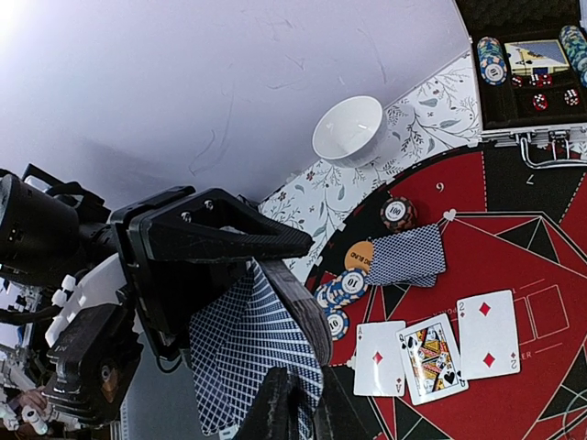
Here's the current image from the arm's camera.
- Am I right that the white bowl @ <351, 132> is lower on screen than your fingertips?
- No.
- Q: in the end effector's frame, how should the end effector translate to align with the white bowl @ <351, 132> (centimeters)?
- 8.8 cm to the right and 0.9 cm up to line up with the white bowl @ <351, 132>.
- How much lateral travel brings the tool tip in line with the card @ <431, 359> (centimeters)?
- It's 14.0 cm to the right.
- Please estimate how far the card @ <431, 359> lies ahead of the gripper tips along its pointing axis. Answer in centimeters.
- Close to 12.8 cm.
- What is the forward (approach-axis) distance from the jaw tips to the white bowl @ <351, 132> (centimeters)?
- Estimated 41.6 cm.
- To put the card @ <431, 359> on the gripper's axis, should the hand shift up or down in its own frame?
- For pointing at the card @ <431, 359>, the required vertical shift in the tool frame is down.
